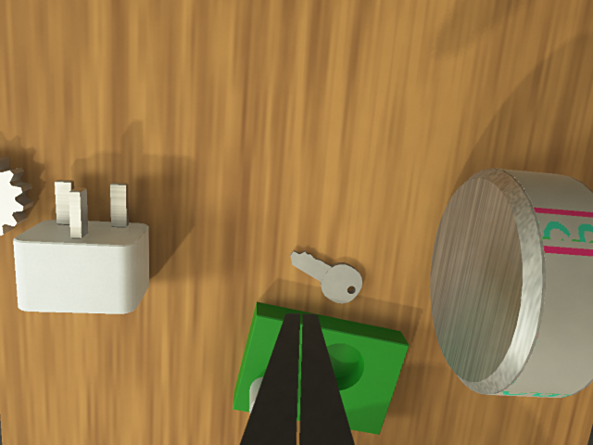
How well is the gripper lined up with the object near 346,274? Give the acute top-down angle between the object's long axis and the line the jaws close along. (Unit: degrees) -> 32
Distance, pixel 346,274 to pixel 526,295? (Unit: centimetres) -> 9
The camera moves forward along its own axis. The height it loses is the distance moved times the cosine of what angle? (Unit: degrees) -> 15
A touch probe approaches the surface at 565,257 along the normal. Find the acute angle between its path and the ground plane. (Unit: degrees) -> 58
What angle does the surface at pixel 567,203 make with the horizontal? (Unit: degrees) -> 58
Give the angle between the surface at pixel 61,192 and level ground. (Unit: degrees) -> 0
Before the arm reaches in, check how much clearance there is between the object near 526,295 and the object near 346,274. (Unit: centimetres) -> 3
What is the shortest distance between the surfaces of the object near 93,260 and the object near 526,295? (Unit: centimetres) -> 13
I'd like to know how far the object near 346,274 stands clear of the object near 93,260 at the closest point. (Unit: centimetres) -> 6
